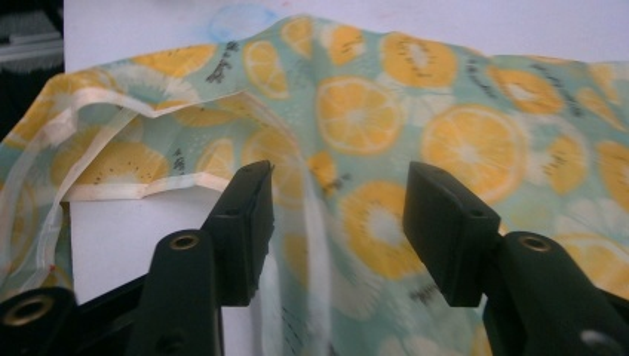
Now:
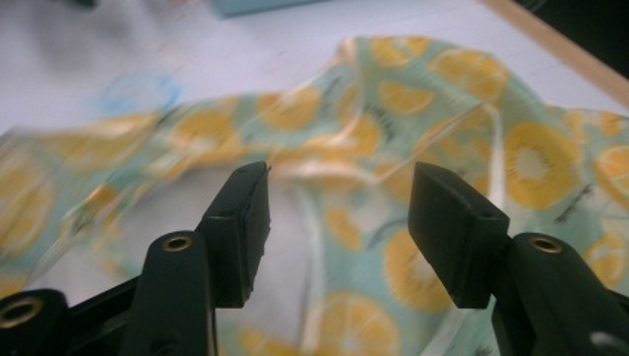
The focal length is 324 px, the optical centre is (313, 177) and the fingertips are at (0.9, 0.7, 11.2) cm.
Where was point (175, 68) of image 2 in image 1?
[281, 3]
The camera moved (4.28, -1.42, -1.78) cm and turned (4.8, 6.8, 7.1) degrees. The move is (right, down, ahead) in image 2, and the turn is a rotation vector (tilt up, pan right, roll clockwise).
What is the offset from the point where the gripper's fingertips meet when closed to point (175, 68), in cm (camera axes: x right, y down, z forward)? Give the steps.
Same point in image 1: (281, 3)
Lens distortion: small
With the camera's turn undone = (281, 3) rotated by (-4.8, -6.8, -7.1) degrees = (224, 41)
Shift in x = 224 − 175 = 49 px
Pixels from centre = 224 − 313 = -89 px
Depth = (focal length × move right − pixels from centre × move ahead) / shift = (324 × 4.28 − (-89) × (-1.78)) / 49 = (1386.72 − 158.42) / 49 = 1228.3 / 49 = 25.1 cm
Right of the camera = (x − centre x) × depth / focal length = (175 − 313) × 25.1 / 324 = -10.7 cm
Down from the camera = (y − centre y) × depth / focal length = (68 − 177) × 25.1 / 324 = -8.4 cm
From the fingertips = (right, down, depth) − fingertips = (-10.7, -8.4, 25.1) − (0.9, 0.7, 11.2) = (-11.6, -9.1, 13.9) cm
Is that point where the fingertips would close? no
